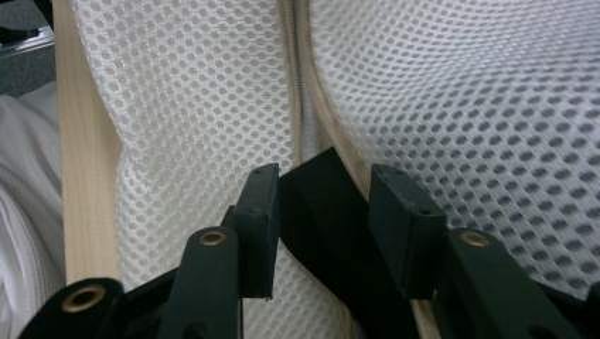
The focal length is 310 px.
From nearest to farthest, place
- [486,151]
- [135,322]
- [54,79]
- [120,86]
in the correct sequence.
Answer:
[135,322]
[486,151]
[120,86]
[54,79]

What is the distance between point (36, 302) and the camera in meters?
0.19

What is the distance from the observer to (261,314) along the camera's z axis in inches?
4.31

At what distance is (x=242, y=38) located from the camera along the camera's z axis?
0.484 feet

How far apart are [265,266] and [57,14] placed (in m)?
0.25

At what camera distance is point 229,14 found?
147mm

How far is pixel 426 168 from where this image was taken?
0.11 metres

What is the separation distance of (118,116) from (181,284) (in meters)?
0.10

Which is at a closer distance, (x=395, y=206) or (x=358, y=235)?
(x=395, y=206)

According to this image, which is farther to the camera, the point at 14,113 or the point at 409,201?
the point at 14,113

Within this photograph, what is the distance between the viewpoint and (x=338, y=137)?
0.438 feet

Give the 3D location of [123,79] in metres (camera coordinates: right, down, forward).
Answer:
(-0.075, -0.039, 0.130)

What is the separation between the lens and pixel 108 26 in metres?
0.12

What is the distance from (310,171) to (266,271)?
64 millimetres

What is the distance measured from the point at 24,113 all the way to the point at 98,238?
7.87 inches

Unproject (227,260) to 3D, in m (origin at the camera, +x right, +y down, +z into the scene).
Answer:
(-0.015, 0.019, 0.063)

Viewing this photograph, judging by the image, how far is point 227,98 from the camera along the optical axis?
145 mm
